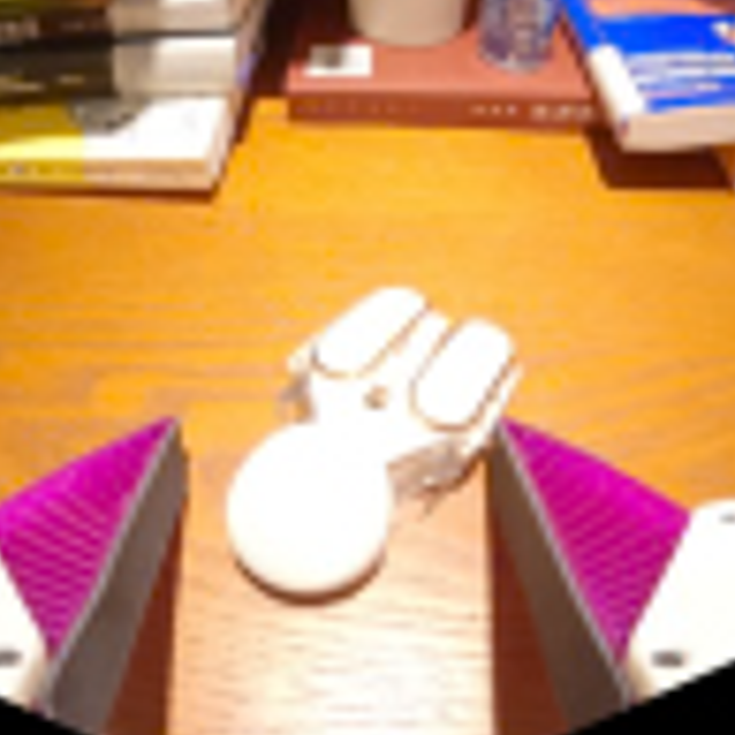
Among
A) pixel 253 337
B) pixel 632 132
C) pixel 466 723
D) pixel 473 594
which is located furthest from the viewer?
pixel 632 132

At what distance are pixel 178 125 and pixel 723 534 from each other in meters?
0.272

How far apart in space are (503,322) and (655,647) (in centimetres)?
18.1

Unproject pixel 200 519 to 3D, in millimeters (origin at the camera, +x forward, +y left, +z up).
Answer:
(204, 51, -50)

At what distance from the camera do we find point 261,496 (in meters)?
0.183

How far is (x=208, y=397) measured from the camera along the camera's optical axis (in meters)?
0.230

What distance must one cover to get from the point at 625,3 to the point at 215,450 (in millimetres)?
320

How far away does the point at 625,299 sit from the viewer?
0.843 ft

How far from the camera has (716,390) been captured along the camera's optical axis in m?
0.230

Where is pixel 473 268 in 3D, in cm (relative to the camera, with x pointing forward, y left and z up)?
(26.7, -4.3, 3.9)

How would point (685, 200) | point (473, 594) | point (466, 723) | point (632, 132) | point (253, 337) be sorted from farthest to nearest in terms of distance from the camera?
1. point (685, 200)
2. point (632, 132)
3. point (253, 337)
4. point (473, 594)
5. point (466, 723)

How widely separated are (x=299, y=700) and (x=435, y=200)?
21.6 centimetres

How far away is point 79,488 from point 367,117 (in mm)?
255

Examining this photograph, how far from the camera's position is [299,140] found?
0.319m

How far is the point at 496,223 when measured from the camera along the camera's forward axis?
0.284m

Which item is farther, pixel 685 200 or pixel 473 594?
pixel 685 200

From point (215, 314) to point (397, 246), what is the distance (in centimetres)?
8.1

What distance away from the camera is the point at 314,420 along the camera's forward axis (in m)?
0.203

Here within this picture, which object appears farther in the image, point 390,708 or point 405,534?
point 405,534

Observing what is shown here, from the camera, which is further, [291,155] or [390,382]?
[291,155]

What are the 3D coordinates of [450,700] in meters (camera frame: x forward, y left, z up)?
(0.171, -0.024, -0.099)

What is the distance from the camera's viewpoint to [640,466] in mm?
214

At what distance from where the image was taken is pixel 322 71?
0.315 meters
